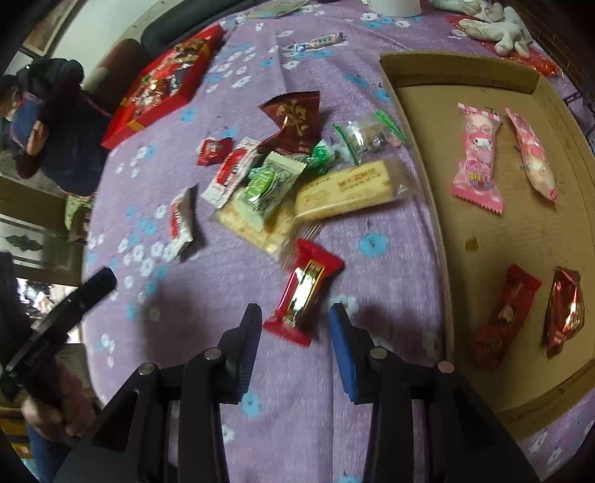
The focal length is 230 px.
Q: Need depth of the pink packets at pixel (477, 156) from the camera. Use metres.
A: 0.108 m
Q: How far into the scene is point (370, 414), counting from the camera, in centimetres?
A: 12.6 cm
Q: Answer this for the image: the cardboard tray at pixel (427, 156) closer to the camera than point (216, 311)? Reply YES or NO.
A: YES
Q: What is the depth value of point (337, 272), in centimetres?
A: 15.6 cm
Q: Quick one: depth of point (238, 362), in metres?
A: 0.075 m
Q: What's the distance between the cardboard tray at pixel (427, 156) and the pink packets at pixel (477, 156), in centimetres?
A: 4.2 cm
